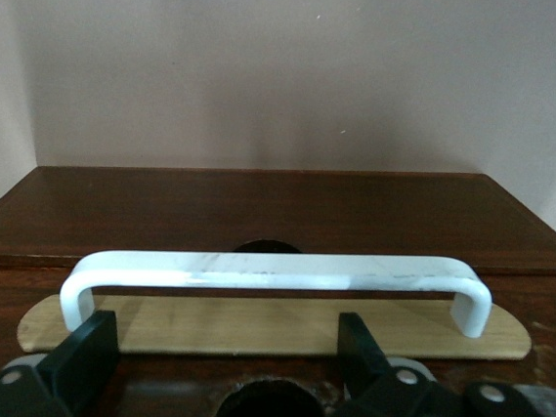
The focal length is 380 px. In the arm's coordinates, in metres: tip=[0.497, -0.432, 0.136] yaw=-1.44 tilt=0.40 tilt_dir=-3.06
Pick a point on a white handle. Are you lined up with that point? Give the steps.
White handle: pixel (107, 268)
Going straight down, the gripper lands at: (238, 176)
Error right in the image ≈ -0.041 m
Error up in the image ≈ 0.042 m (measured in the arm's xy plane; from this camera angle, the point appears below the landing spot)
Image right, in the arm's axes = (cos(yaw), sin(yaw)) = (cos(-1.44), sin(-1.44)) = (0.130, -0.991)
Image up, in the arm's axes = (-sin(yaw), cos(yaw)) = (0.991, 0.130)
Move = error right × image right + error up × image up = -0.041 × (0.130, -0.991) + 0.042 × (0.991, 0.130) = (0.036, 0.046) m
New position = tip + move = (0.497, -0.432) + (0.036, 0.046) = (0.533, -0.386) m
Distance to move = √(0.036² + 0.046²) = 0.058 m
Lined up (within 0.02 m)? 0.058 ≥ 0.02, so no
